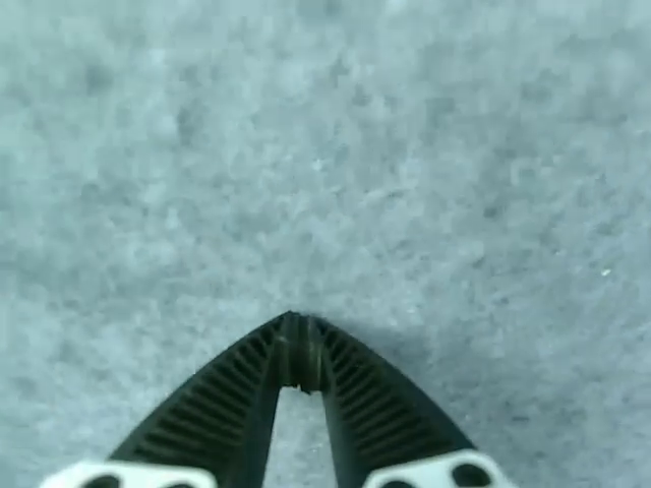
Which of the spot at column 488, row 341 and the spot at column 526, row 435 is at the greater distance from the camera?
The spot at column 526, row 435.
Based on this photo, what's the distance between the spot at column 488, row 341 and the spot at column 318, row 372?
49mm.
Please report the distance between the lens and the spot at column 318, row 372.
109mm.
what is distance of the spot at column 437, row 294 to the camera
117mm.
